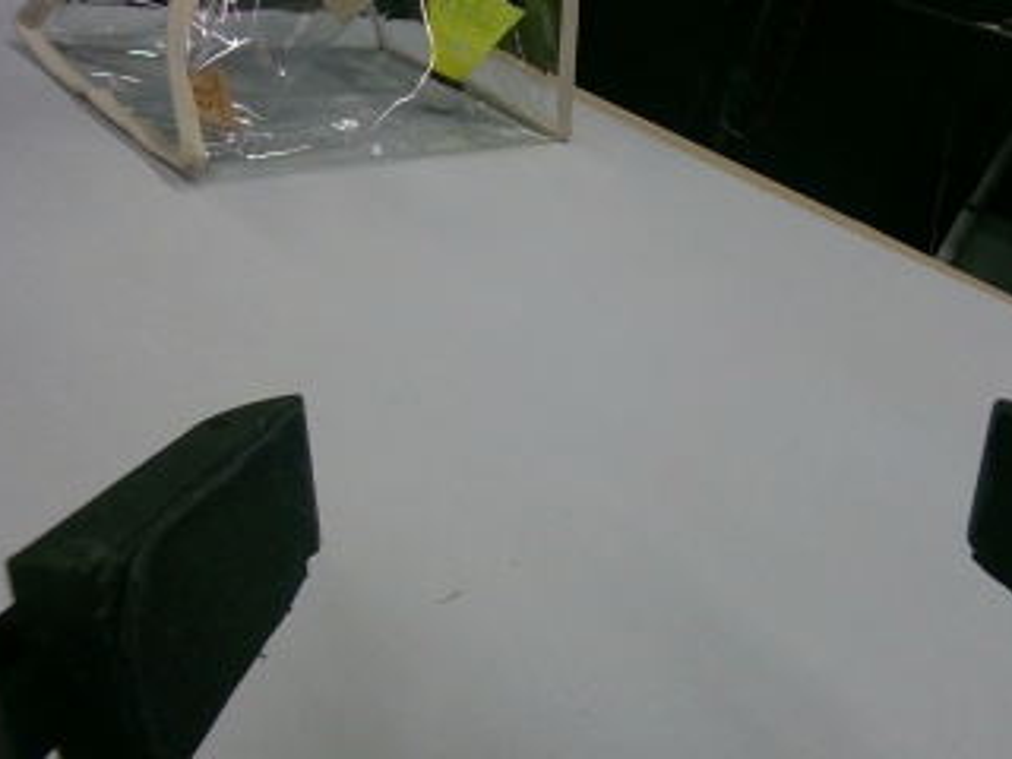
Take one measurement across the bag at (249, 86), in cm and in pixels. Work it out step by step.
Real size ≈ 27.7 cm
Edge pixels: (67, 86), (570, 86)
Size in pixels = 570 − 67 = 503 px
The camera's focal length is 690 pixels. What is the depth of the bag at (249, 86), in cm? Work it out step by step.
Distance from the camera = focal length × real size / size in pixels = 690 × 27.7 / 503 = 38.0 cm
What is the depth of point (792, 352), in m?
0.302
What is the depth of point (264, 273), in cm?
26.1
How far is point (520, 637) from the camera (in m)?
0.163
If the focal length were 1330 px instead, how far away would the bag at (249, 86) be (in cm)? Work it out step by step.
Distance from the camera = focal length × real size / size in pixels = 1330 × 27.7 / 503 = 73.2 cm
